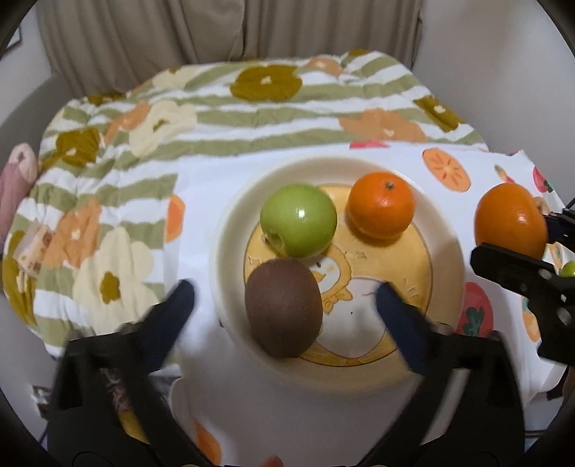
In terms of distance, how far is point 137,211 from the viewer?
1.448 ft

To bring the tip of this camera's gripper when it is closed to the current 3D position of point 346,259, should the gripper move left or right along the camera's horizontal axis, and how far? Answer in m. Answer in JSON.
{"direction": "right", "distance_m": 0.049}

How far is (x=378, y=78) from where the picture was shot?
0.779m

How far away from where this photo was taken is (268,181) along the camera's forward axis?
0.186 metres

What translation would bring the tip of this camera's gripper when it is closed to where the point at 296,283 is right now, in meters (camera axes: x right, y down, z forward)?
(0.006, 0.003, -0.003)

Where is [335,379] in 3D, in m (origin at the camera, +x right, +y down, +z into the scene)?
(0.031, 0.099, 0.109)

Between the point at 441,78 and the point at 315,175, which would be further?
the point at 441,78

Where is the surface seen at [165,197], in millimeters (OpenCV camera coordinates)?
(-282, -53, 463)

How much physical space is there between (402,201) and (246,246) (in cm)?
12.7

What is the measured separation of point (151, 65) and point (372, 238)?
49.99 inches

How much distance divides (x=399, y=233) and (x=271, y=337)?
0.402 ft

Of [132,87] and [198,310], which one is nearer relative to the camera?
[198,310]

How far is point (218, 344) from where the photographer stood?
0.449 feet

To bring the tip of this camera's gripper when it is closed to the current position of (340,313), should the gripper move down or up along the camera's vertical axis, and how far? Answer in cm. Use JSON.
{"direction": "down", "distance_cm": 3.4}

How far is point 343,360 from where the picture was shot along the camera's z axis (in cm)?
12.8

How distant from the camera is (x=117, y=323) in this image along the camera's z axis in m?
0.308

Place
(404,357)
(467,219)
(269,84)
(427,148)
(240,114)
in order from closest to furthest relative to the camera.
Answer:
(404,357), (467,219), (427,148), (240,114), (269,84)

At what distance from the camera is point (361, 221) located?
164mm

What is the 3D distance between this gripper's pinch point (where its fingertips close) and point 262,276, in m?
0.014

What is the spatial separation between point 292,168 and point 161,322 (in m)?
0.159

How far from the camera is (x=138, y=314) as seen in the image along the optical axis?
32.8 cm

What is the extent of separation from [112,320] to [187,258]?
34.2 centimetres

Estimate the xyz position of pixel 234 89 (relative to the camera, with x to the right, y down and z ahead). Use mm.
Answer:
(-185, -464, 678)

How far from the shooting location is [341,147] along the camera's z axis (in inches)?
10.91

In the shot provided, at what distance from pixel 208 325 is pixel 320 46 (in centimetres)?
131.0

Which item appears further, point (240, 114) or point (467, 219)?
point (240, 114)

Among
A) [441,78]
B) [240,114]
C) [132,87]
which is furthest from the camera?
[132,87]
